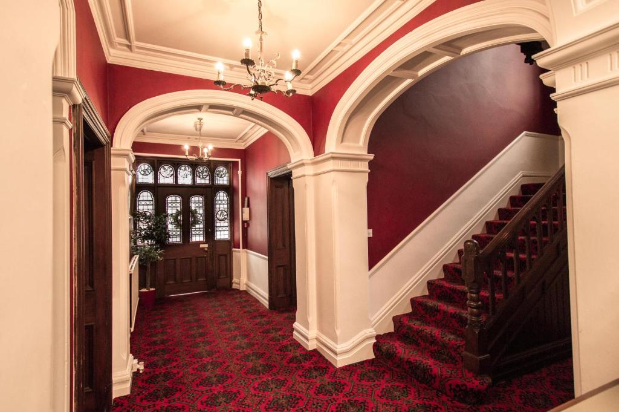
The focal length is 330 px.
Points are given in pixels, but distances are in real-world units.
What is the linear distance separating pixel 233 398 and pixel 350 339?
1.35 meters

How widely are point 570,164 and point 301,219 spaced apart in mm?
2994

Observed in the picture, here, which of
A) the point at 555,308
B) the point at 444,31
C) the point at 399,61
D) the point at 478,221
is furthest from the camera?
the point at 478,221

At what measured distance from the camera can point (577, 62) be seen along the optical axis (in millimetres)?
1410

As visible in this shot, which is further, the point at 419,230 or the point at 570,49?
the point at 419,230

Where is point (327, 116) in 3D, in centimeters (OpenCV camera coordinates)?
(21, -101, 379)

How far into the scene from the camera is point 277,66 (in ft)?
12.0

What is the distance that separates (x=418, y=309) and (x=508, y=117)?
3303mm

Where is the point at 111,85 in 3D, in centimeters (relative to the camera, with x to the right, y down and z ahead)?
(-189, -115, 319)

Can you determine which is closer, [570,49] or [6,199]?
[6,199]

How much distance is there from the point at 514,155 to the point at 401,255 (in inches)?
103

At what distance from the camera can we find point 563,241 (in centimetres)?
321

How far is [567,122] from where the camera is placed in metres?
1.46

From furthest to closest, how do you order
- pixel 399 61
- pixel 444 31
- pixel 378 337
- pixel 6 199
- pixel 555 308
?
pixel 378 337
pixel 555 308
pixel 399 61
pixel 444 31
pixel 6 199

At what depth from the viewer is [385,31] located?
9.45ft

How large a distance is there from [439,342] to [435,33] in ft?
9.13

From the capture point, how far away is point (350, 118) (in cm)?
358

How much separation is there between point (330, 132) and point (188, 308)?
410cm

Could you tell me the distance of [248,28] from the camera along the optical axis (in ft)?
9.47

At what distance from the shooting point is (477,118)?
475 cm

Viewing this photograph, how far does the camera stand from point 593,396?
1062 millimetres

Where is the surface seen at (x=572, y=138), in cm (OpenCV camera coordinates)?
(114, -29, 144)
